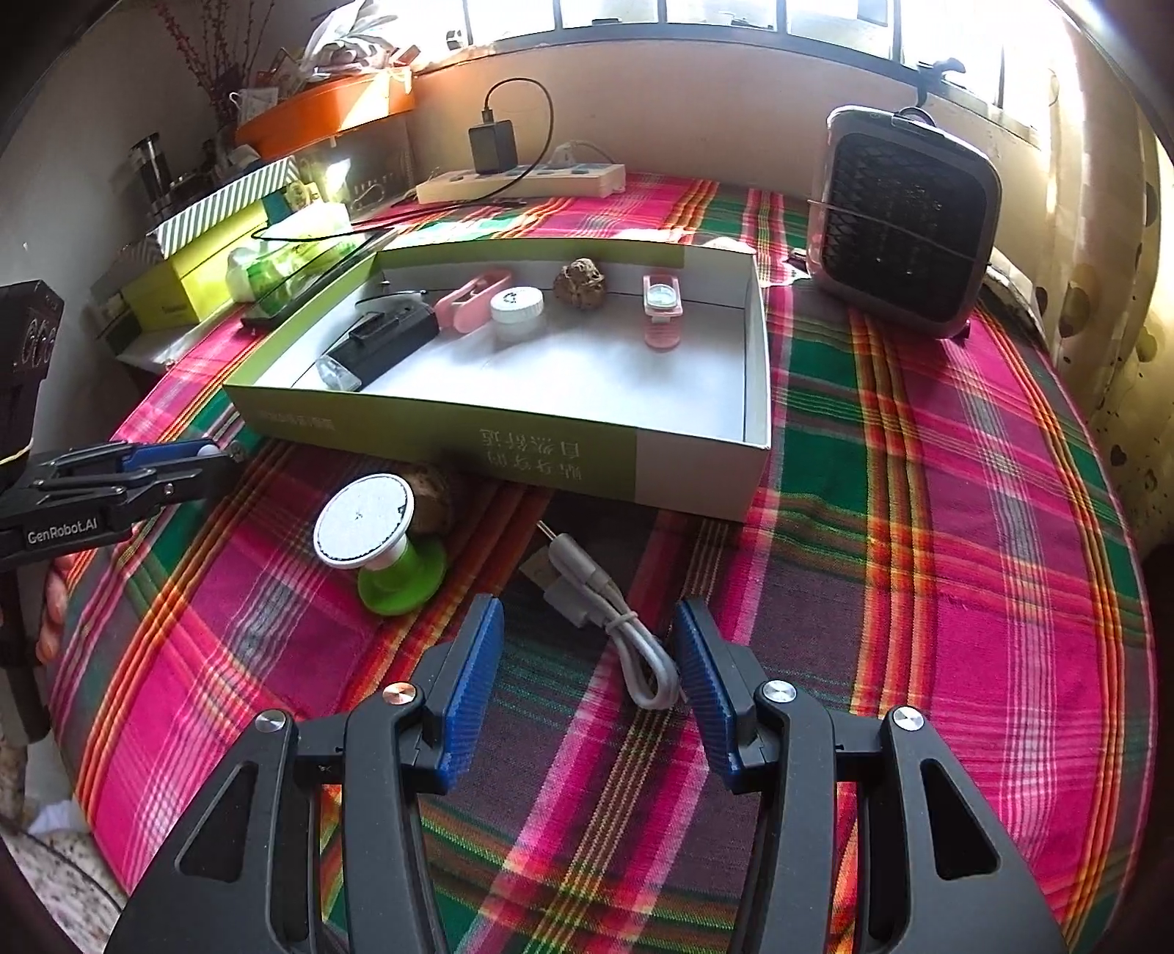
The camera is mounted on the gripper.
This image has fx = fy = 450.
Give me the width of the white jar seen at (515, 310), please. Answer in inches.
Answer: 1.0
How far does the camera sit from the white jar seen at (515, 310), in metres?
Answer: 0.204
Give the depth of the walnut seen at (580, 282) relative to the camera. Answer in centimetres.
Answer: 21.1
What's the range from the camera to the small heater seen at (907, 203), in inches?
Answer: 6.3
